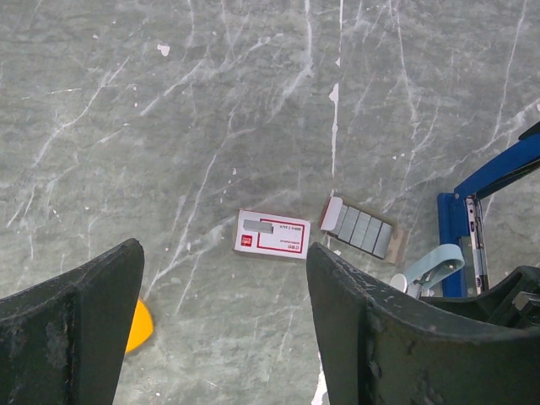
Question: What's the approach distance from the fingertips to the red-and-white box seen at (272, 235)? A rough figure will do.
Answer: Around 11 cm.

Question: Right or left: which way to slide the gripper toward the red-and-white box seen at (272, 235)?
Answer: Right.

